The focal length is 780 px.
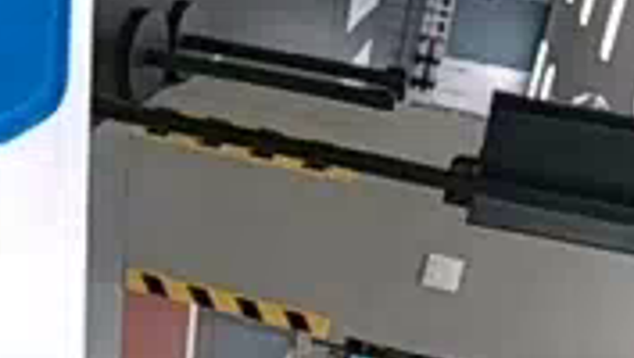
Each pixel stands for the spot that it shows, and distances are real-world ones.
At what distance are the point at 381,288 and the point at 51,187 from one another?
84.45 inches

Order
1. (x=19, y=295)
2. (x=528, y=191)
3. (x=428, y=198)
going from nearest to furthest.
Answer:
(x=19, y=295) < (x=528, y=191) < (x=428, y=198)

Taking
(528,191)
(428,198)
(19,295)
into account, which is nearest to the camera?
(19,295)

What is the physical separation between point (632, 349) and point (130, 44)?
198.6 centimetres

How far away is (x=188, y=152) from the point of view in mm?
2731

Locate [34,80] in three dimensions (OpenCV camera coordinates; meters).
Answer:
(-0.180, -0.063, 0.506)

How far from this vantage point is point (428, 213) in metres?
2.614

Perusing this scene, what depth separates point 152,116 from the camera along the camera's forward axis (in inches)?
74.05

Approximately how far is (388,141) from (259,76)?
51.7 centimetres

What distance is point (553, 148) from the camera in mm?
1763

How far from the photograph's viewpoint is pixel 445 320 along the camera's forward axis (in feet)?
8.978

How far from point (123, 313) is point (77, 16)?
8.324ft

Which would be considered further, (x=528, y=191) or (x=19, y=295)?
(x=528, y=191)

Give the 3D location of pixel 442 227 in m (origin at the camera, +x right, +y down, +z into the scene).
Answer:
(0.430, 0.166, 2.622)

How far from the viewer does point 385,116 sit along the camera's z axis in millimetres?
3028

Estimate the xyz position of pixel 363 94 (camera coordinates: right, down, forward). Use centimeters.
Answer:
(15.7, -27.7, 256.1)

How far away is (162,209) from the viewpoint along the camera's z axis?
2822 millimetres

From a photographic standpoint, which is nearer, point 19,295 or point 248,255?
point 19,295

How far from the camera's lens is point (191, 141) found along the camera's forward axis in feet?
8.914

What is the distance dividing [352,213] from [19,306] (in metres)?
2.034

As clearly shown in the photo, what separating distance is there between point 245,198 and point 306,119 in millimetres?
376

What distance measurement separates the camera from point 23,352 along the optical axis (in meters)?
0.700
